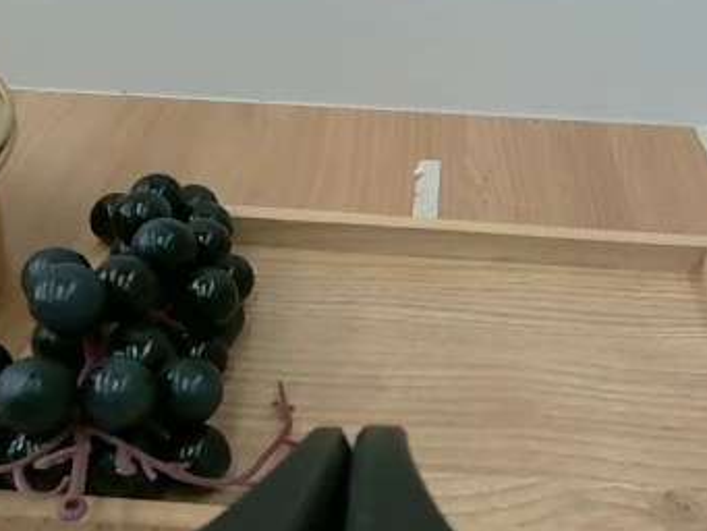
Input: Pixel [19, 457] further away than pixel [600, 187]?
Output: No
Input: Pixel [409, 287] further away than pixel [471, 133]?
Output: No
Input: Pixel [693, 476] further away than pixel [672, 156]?
Output: No
